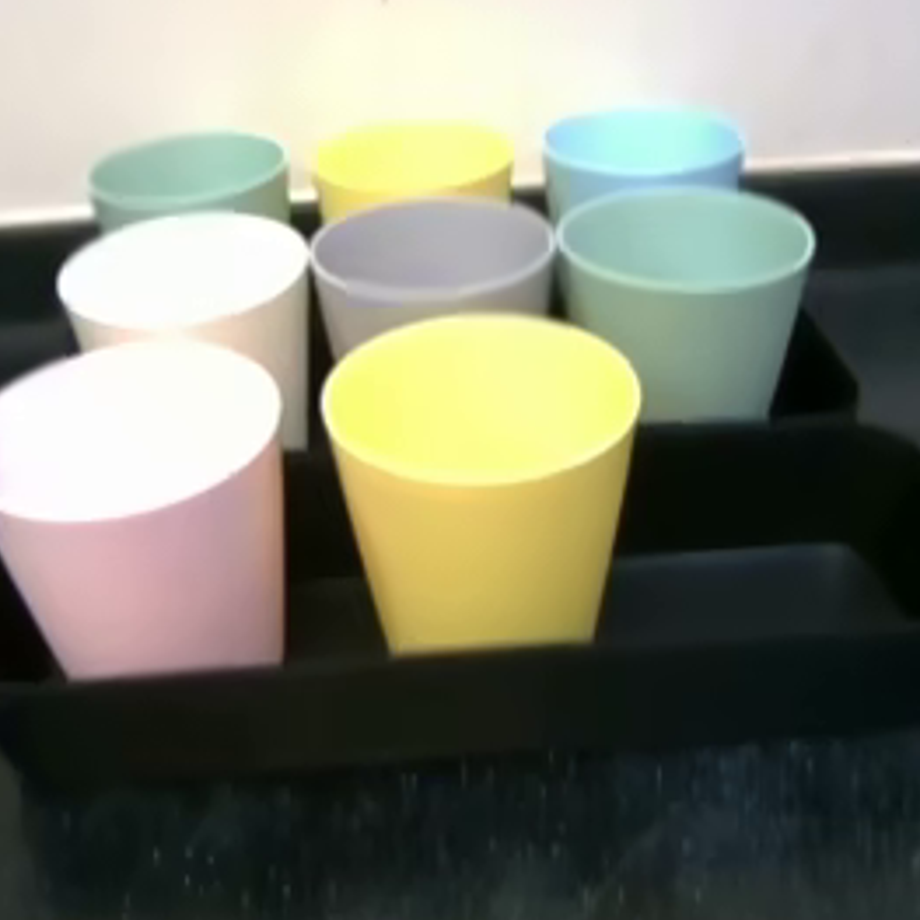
Prompt: The yellow cup at x=484, y=480 from the tray at x=494, y=701, distance, in metres? Round it.
Response: 0.06 m

Prompt: how wide the yellow cup is, in metres? Round it.
Response: 0.07 m

Prompt: depth from camera for the tray
Measure in metres. Round it.
Response: 0.28 m

